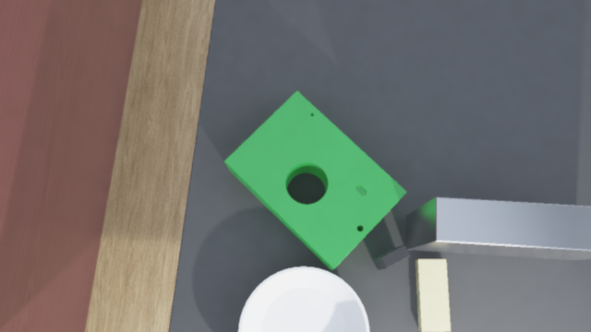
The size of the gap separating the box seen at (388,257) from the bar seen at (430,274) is 2.1 centimeters.
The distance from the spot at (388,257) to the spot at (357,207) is 6.8 centimeters.
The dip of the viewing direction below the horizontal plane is 78 degrees.
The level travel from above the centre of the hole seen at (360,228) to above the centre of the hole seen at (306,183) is 8.4 centimeters.
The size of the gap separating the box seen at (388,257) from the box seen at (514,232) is 1.2 centimeters.
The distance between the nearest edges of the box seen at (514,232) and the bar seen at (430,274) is 1.0 centimeters.
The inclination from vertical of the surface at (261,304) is 44 degrees.
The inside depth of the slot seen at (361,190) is 0.5 centimeters.
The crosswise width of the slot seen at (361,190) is 0.8 centimeters.
